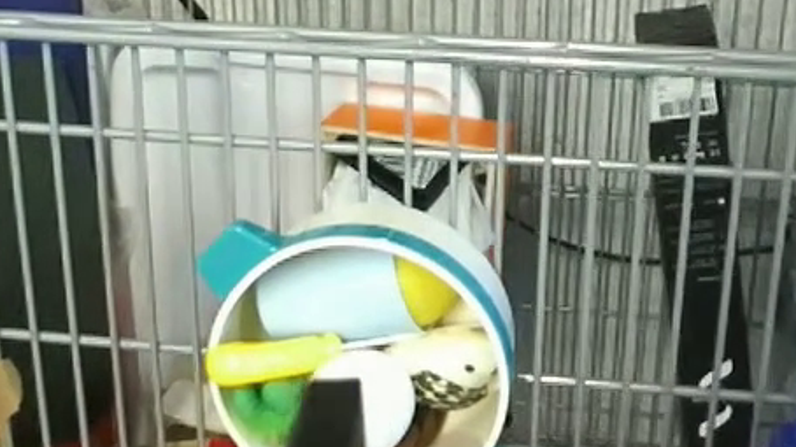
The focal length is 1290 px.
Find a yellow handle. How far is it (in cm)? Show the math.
Pixel: (244, 360)
Endpoints: (204, 367), (335, 355)
Apparent span = √((335 - 204)² + (367 - 355)²) = 132 px
True span ≈ 5.3 cm
Distance = focal length × true span / apparent span = 1290 × 5.3 / 132 = 51.8 cm
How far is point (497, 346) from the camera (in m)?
0.509
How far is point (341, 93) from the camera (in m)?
0.961
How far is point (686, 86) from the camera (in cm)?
101.9
